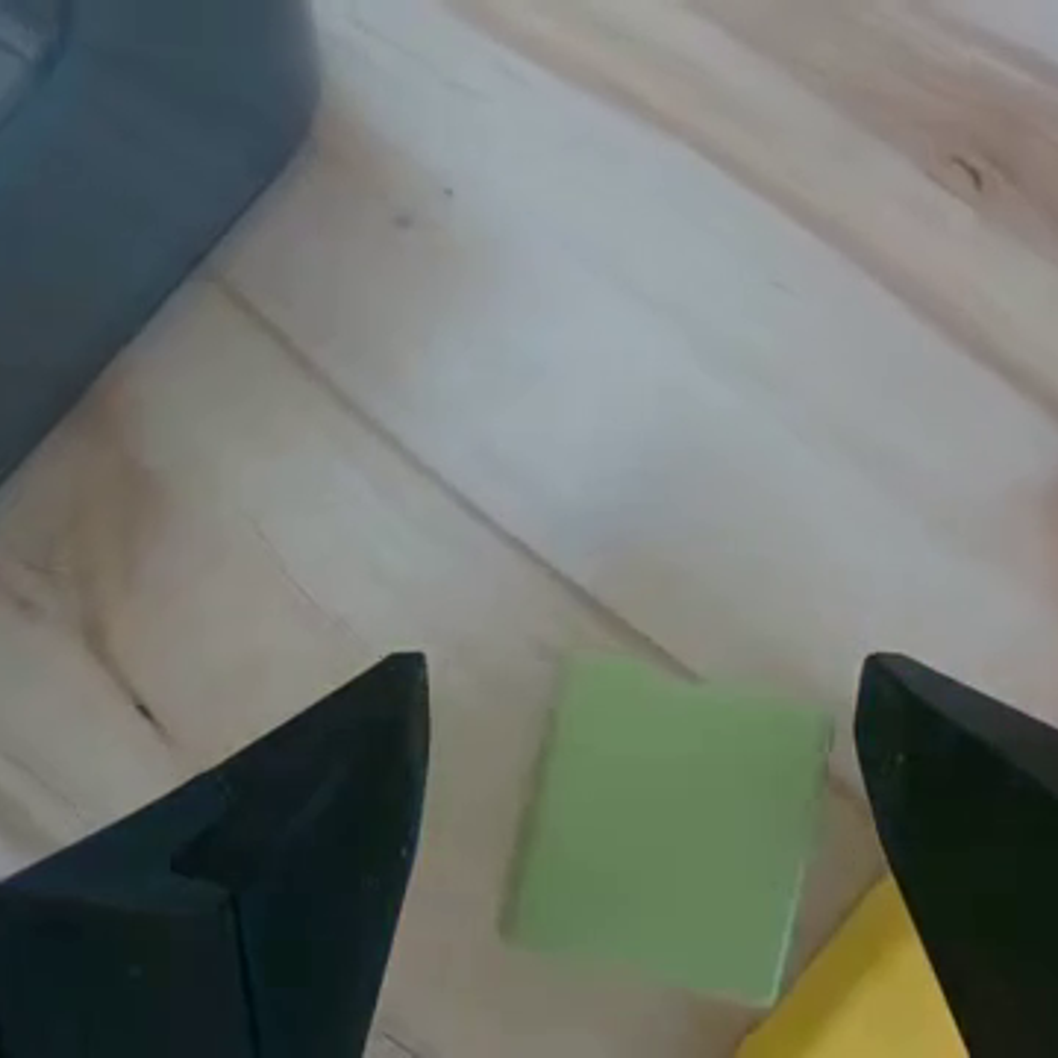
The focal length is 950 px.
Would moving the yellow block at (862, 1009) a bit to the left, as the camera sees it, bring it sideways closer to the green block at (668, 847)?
yes

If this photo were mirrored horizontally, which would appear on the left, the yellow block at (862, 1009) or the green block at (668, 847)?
the yellow block

